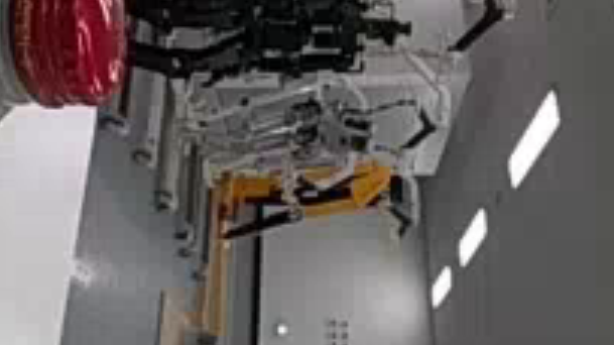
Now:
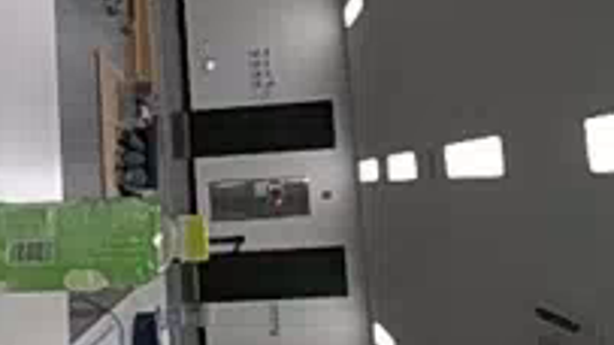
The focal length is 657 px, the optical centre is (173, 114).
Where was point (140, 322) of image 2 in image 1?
out of view
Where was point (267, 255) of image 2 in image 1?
out of view
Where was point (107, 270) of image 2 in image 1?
out of view
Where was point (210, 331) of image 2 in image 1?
out of view
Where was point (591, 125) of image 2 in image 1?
out of view
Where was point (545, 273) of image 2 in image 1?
out of view
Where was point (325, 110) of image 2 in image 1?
out of view
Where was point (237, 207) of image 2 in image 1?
out of view
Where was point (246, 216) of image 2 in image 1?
out of view
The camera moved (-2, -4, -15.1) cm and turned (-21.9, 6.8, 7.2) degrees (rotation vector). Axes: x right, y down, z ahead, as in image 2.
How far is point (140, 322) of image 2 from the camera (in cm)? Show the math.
Match in image 1: out of view, so can't triangulate
Depth by eye ~ 147.5 cm
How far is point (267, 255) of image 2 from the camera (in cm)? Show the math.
Match in image 1: out of view, so can't triangulate
Depth by eye ~ 735.7 cm
